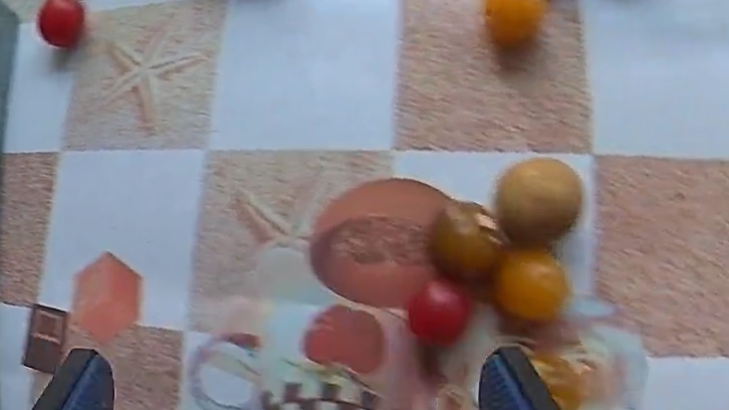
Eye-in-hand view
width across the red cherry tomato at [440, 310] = 0.8 inches
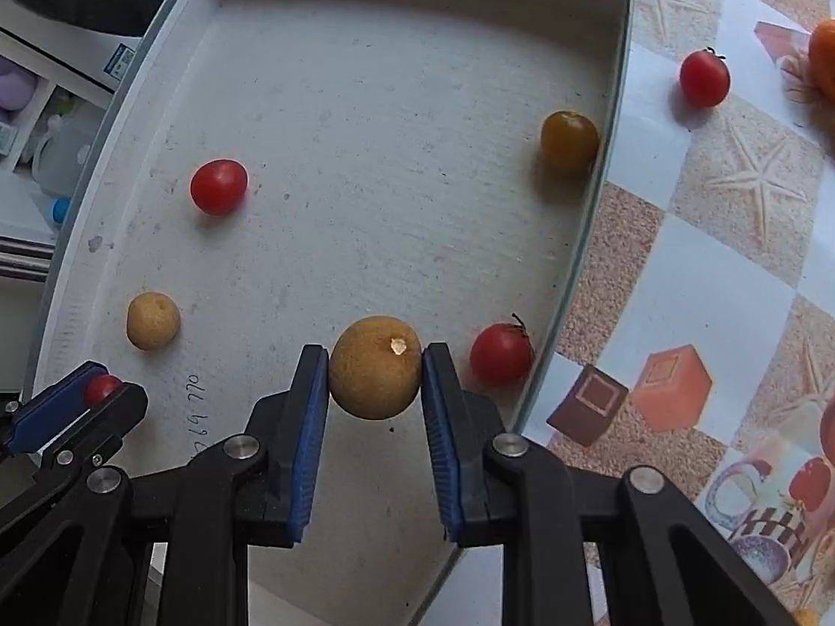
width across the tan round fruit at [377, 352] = 0.9 inches
